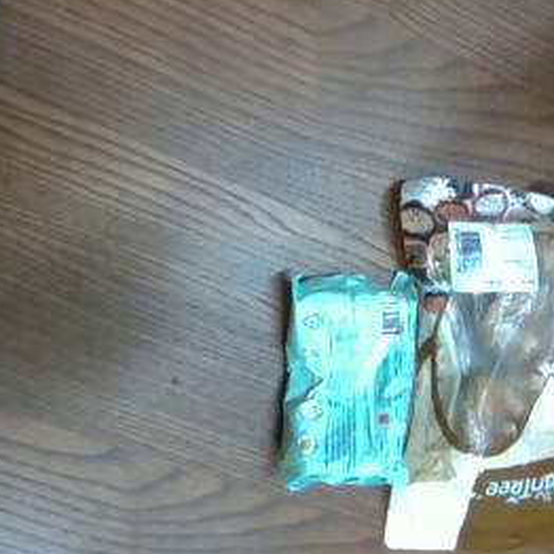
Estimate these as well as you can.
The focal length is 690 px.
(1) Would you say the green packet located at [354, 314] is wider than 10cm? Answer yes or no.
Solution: no
